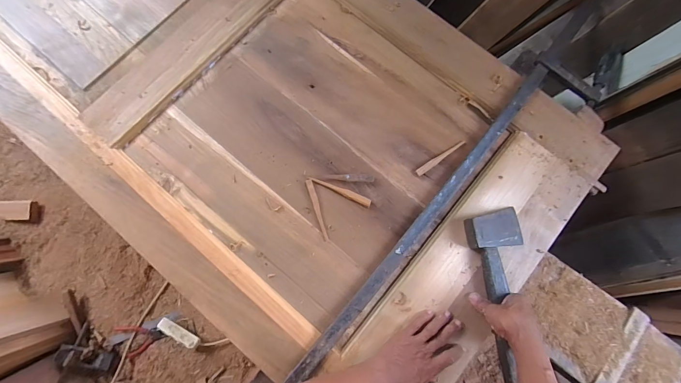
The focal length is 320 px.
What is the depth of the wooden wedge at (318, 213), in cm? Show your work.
Opposite edges: (308, 178), (326, 240)
Physical size ≈ 12.9 cm
Apparent size = sqrt((326 - 308)^2 + (240 - 178)^2) = 65 px
Depth = focal length * physical size / apparent size = 320 * 12.9 / 65 = 63.5 cm
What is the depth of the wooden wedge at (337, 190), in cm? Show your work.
Opposite edges: (310, 178), (370, 205)
Physical size ≈ 13.3 cm
Apparent size = sqrt((370 - 310)^2 + (205 - 178)^2) = 66 px
Depth = focal length * physical size / apparent size = 320 * 13.3 / 66 = 64.5 cm
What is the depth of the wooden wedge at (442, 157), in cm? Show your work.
Opposite edges: (416, 174), (464, 140)
Physical size ≈ 12.0 cm
Apparent size = sqrt((464 - 416)^2 + (174 - 140)^2) = 59 px
Depth = focal length * physical size / apparent size = 320 * 12.0 / 59 = 65.1 cm
